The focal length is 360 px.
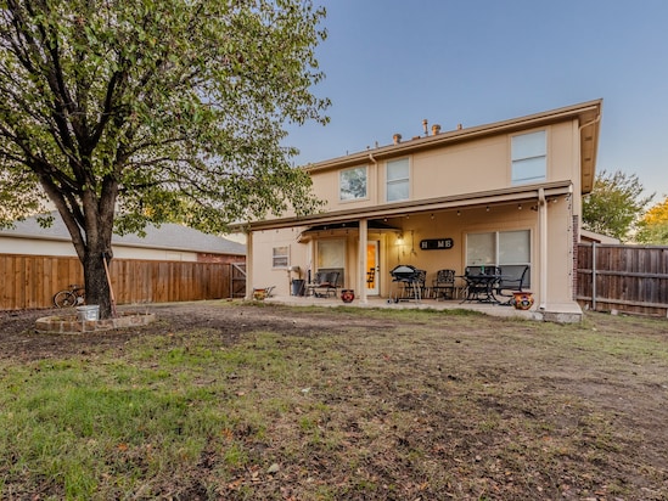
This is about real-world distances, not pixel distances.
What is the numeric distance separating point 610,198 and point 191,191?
23093 mm

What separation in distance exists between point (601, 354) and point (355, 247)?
8406mm

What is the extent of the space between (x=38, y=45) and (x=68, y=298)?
30.4ft

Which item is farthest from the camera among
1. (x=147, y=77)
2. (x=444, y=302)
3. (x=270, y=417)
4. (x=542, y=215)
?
(x=444, y=302)

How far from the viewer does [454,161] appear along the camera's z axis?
11.2m

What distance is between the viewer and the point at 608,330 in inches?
288

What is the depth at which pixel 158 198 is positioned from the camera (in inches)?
323

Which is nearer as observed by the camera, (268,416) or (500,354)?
(268,416)

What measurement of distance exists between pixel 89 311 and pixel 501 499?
6992mm

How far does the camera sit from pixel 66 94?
5.75 m

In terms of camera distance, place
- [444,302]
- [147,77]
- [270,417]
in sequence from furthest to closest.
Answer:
[444,302]
[147,77]
[270,417]

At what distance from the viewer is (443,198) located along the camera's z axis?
9.24 m

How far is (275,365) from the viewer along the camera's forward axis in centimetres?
429

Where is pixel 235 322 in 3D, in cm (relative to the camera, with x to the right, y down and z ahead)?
(-219, 160, 773)

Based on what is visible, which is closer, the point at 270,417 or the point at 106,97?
the point at 270,417

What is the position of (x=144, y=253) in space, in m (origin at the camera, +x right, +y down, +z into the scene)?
(-9.80, 0.16, 17.70)

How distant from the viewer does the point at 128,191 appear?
25.8ft

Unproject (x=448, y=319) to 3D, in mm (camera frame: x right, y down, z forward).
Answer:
(2560, 1555, 8242)

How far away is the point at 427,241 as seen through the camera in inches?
462

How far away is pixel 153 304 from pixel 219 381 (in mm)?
10646

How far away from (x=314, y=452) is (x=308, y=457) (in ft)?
0.22

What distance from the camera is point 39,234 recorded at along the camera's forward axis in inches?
549

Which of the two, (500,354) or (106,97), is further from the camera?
(106,97)
